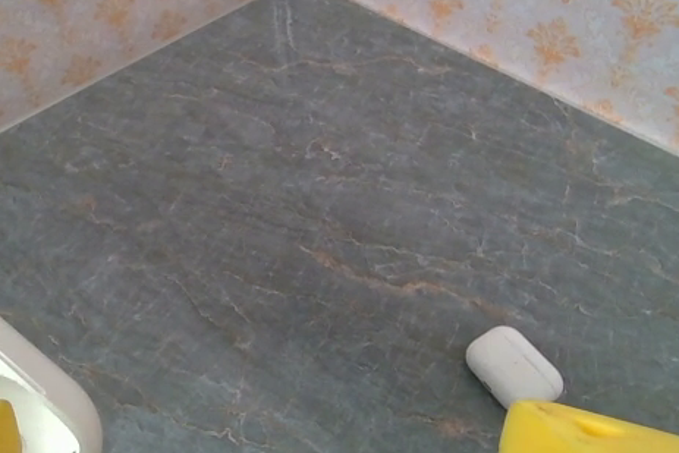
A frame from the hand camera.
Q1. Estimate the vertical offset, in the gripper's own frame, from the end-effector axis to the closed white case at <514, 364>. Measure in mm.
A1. down: 189 millimeters

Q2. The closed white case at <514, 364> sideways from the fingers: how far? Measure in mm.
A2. right: 172 millimeters

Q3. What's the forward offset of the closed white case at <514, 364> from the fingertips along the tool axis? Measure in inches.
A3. 9.1 inches

